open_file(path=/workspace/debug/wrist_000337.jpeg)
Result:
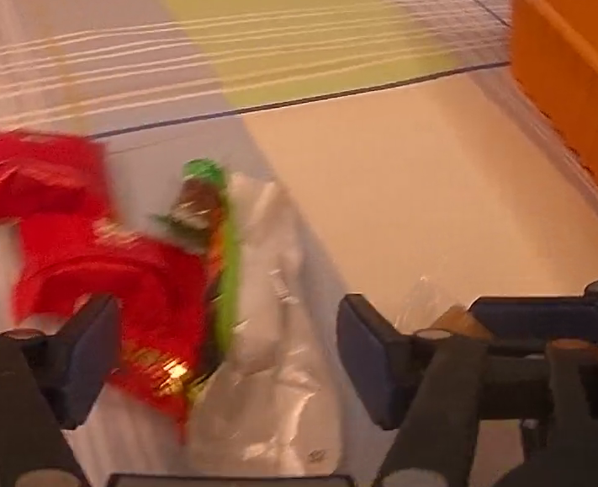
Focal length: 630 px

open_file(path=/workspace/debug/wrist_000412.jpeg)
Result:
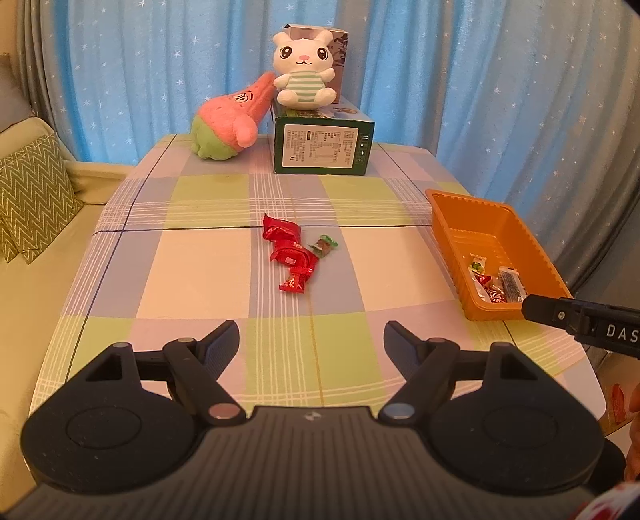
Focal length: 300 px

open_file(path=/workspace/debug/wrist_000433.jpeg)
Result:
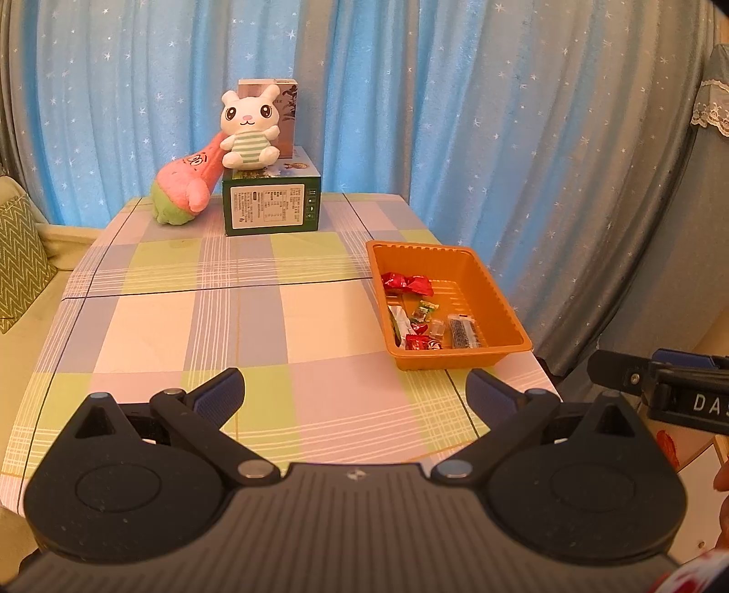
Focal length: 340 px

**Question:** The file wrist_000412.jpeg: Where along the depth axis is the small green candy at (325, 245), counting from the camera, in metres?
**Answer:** I'd say 0.44 m.

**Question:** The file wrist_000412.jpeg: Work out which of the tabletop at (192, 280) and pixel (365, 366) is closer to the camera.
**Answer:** That's pixel (365, 366).

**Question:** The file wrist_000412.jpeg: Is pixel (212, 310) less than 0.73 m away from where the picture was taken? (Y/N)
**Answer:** Y

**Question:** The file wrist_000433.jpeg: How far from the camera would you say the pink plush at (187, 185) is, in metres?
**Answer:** I'd say 0.65 m.

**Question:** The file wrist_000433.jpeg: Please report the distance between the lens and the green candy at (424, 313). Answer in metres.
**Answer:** I'd say 0.54 m.

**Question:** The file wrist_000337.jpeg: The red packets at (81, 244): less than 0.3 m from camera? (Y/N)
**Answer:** Y

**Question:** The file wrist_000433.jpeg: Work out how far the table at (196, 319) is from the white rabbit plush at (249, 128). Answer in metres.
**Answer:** I'd say 0.39 m.

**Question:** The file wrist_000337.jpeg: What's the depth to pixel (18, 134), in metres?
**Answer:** The depth is 0.21 m.

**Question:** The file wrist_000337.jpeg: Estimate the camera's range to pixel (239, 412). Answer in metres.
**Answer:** About 0.18 m from the camera.

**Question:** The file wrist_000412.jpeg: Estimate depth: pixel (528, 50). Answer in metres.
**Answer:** It's about 0.57 m away.

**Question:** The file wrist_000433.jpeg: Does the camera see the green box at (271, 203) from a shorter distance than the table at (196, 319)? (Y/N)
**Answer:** N

